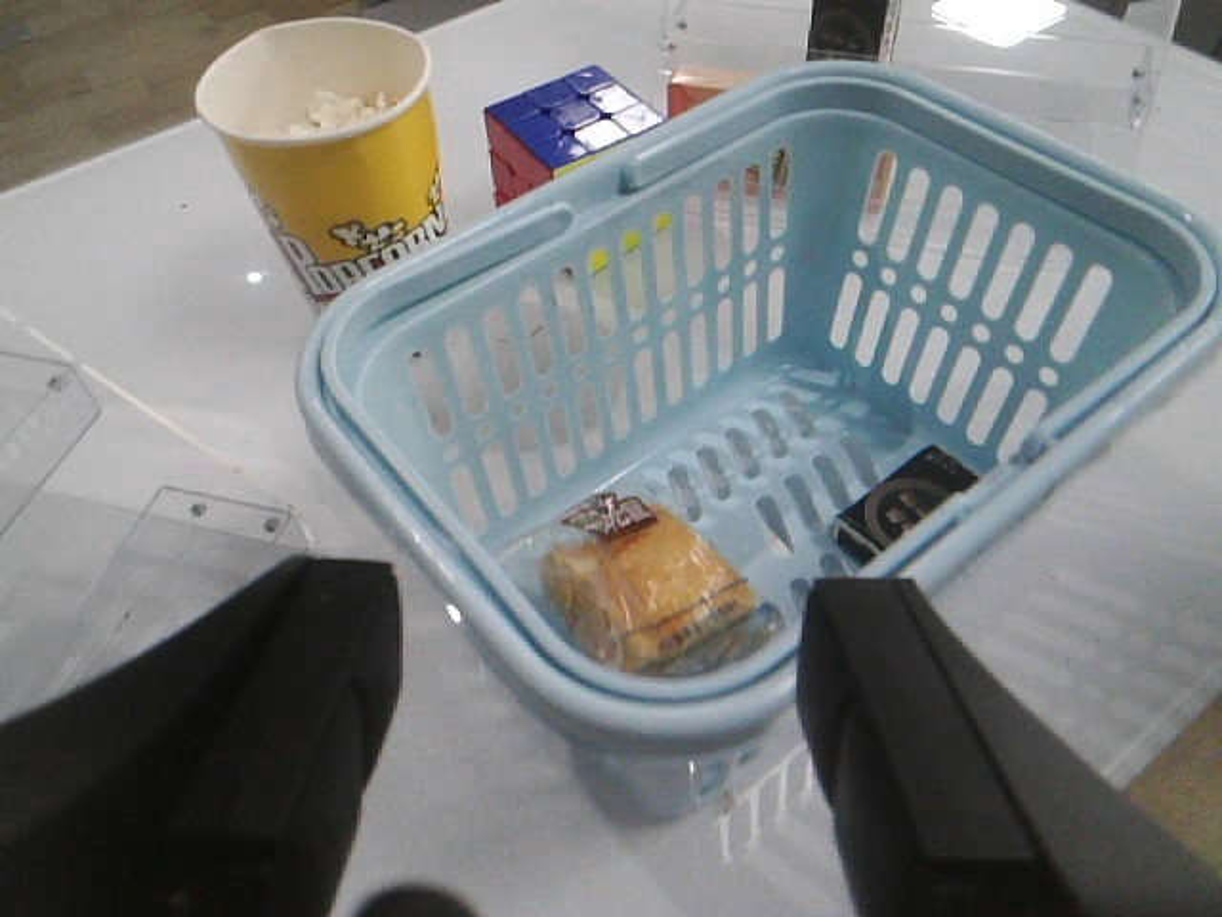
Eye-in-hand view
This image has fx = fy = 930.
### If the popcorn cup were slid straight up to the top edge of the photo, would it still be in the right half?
No

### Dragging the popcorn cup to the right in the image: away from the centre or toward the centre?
Toward the centre

